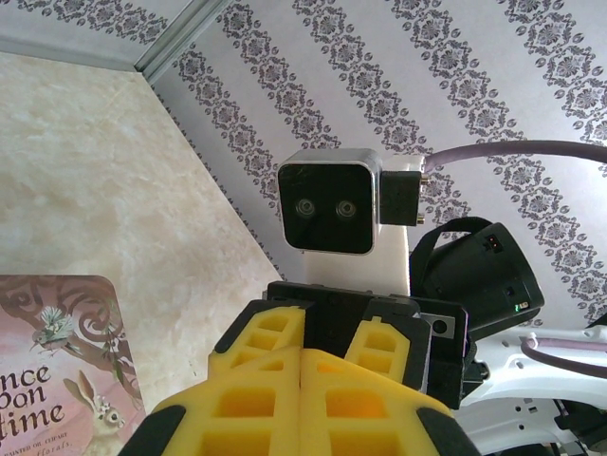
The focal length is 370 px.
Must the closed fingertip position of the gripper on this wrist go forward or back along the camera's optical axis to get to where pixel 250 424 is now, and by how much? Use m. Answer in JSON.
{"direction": "back", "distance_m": 0.034}

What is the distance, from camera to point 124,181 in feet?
1.78

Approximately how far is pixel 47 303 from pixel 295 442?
30.0 cm

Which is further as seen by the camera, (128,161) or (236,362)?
(128,161)

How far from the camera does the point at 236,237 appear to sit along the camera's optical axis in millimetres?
708

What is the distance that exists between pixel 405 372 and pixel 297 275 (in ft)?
2.34

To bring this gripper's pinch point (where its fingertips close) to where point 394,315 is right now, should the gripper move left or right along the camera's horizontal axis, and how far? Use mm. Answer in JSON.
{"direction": "right", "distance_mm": 36}

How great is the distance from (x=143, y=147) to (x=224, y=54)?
0.27 metres

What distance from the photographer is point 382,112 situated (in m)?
0.69

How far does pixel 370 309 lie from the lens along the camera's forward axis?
14.9cm

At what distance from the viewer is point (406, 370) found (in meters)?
0.12

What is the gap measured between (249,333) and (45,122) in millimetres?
497

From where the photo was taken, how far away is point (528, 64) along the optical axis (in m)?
0.60

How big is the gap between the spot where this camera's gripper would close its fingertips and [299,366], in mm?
15

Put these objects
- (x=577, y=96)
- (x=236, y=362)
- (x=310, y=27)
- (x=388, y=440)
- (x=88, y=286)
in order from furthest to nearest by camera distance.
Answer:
(x=310, y=27) > (x=577, y=96) > (x=88, y=286) > (x=236, y=362) > (x=388, y=440)

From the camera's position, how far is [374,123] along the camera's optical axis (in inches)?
27.52

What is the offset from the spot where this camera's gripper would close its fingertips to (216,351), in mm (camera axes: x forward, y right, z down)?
(38, -29, 8)

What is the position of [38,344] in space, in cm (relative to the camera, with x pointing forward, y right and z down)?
(26.6, -18.6, 8.1)

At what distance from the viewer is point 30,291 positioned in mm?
279

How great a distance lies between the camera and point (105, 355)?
0.985 feet

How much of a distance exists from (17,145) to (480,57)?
0.69 m

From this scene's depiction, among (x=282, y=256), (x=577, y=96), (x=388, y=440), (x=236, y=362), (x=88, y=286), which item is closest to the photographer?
(x=388, y=440)

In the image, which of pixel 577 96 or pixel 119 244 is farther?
pixel 577 96

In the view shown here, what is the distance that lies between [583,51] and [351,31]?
36.9cm

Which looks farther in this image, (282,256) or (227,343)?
(282,256)

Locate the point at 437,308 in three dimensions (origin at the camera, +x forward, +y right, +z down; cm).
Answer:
(16.7, 6.3, 3.5)

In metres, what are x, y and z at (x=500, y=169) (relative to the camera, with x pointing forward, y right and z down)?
(0.659, 0.361, -0.109)
